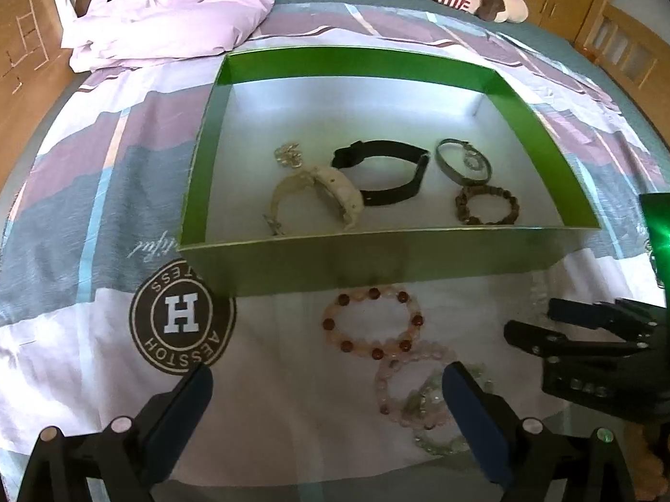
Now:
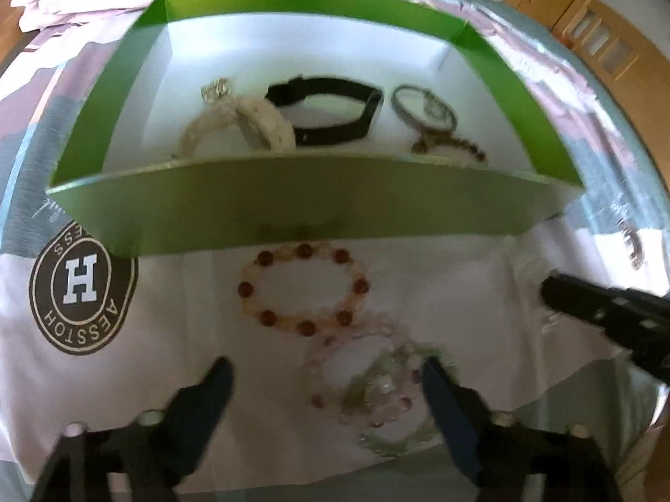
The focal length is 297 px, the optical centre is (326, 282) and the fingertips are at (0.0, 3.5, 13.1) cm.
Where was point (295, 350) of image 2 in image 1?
[368, 370]
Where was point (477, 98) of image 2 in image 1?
[508, 143]
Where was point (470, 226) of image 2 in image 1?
[505, 266]
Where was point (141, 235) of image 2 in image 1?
[239, 281]
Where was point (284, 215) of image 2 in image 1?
[362, 269]
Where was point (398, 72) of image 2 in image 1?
[439, 123]
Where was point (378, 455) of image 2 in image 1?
[429, 453]
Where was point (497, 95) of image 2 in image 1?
[524, 141]
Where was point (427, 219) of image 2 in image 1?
[470, 264]
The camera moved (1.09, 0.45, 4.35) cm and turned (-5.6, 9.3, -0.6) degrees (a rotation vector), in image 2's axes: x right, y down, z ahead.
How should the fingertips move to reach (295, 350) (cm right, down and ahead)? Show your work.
Same point in image 1: (368, 370)
Lens distortion: too large to triangulate
Depth by eye ≈ 14.0 cm
Right of the camera = (x - centre x) × depth / focal length = (295 - 326) × 14.0 / 297 = -1.5 cm
Down from the camera = (y - centre y) × depth / focal length = (350 - 282) × 14.0 / 297 = 3.2 cm
From the fingertips = (right, down, depth) - fingertips = (-1.5, 3.2, 14.0) - (0.0, 3.5, 13.1) = (-1.5, -0.3, 0.9) cm
Between the fingers? maybe
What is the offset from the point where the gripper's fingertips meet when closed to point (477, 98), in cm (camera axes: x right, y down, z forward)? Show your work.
Same point in image 1: (508, 143)
Lens distortion: too large to triangulate
Depth by eye ≈ 20.6 cm
Right of the camera ≈ 13.9 cm
Down from the camera ≈ -16.8 cm
From the fingertips = (right, down, depth) - fingertips = (13.9, -16.8, 20.6) - (0.0, 3.5, 13.1) = (13.9, -20.3, 7.5) cm
Between the fingers? no
